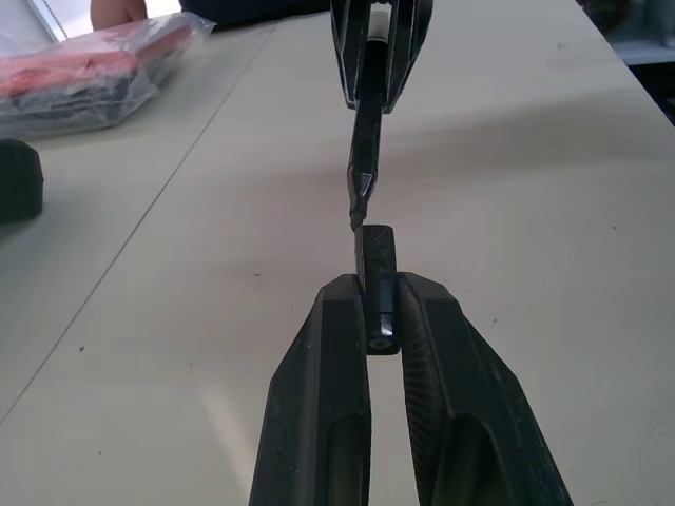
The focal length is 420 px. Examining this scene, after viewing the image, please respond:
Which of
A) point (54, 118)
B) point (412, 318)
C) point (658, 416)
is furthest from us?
point (54, 118)

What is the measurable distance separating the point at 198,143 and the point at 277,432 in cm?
38.8

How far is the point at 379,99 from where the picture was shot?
14.2cm

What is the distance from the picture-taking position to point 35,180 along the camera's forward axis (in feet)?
1.164

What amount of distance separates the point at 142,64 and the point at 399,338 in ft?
1.543

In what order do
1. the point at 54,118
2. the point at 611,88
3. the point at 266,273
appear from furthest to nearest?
the point at 54,118 > the point at 611,88 > the point at 266,273

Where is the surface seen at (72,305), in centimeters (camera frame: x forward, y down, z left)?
(27.3, 3.4, 17.5)

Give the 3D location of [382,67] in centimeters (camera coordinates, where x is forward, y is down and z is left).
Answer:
(14.6, -6.5, -1.6)

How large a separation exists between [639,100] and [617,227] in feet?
0.514

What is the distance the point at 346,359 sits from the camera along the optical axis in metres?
0.067

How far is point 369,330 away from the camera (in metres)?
0.090

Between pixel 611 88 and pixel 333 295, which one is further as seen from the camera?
pixel 611 88

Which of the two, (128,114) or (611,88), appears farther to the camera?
(128,114)

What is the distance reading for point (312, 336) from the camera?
74 millimetres

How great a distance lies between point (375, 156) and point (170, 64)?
490mm

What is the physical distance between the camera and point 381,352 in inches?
3.67

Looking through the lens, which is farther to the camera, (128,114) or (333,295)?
(128,114)

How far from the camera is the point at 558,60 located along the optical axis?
15.31 inches

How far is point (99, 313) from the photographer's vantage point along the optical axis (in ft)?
0.863

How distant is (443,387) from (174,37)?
584 mm

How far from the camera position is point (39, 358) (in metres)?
0.246

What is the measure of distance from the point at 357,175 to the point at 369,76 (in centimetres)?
4.2

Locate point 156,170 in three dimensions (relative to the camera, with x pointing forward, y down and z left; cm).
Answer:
(38.1, -7.7, 16.5)
